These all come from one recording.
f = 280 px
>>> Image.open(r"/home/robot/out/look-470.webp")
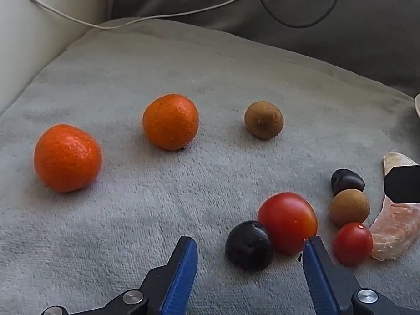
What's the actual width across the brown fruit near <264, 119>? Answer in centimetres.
Roughly 3.0 cm
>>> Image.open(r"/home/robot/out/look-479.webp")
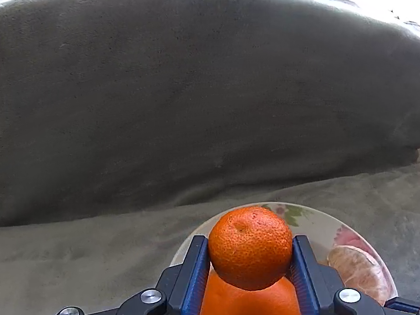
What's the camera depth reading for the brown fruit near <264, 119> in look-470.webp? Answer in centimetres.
Roughly 19.3 cm
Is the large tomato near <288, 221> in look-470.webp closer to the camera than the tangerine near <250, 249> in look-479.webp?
No
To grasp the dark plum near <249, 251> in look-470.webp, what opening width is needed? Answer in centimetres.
Roughly 2.3 cm
